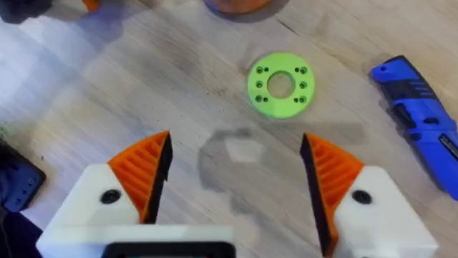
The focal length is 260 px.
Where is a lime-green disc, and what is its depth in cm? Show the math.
Position in the image: (280, 84)
Edge pixels: (247, 85), (314, 85)
Span in pixels = 314 - 247 = 67 px
Physical span ≈ 8.8 cm
Depth = focal length * physical span / span in pixels = 260 * 8.8 / 67 = 34.1 cm
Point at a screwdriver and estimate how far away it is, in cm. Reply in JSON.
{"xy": [418, 115], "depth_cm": 31.9}
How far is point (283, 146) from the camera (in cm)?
36.6
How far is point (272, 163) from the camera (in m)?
0.37
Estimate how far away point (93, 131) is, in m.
0.39
